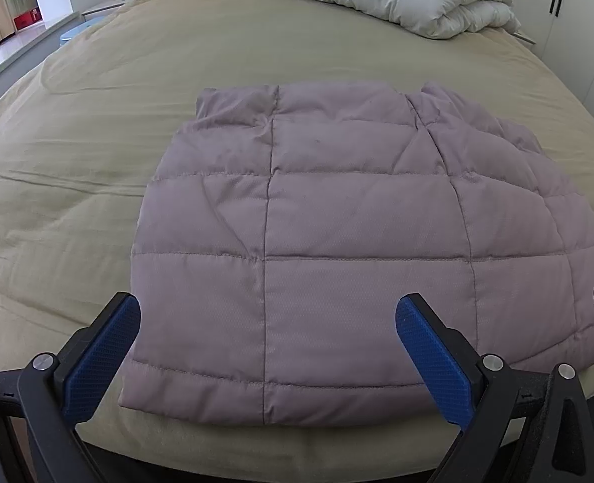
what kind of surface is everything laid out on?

it's a bed with a tan cover.

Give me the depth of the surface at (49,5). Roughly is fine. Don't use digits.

one hundred seven centimetres

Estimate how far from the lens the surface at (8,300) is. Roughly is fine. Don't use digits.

twenty-two centimetres

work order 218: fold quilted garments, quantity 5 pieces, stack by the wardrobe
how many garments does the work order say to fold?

it says to fold 5 pieces.

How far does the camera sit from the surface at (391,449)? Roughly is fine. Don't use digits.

nineteen centimetres

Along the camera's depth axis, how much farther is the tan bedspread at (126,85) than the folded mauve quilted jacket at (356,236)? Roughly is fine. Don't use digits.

twenty-six centimetres

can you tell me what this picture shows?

a mauve quilted item, maybe a folded garment, is laid out on a bed with a tan cover, with two blue-padded black gripper fingers in front of it.

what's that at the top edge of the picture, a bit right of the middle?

puffy white bedding

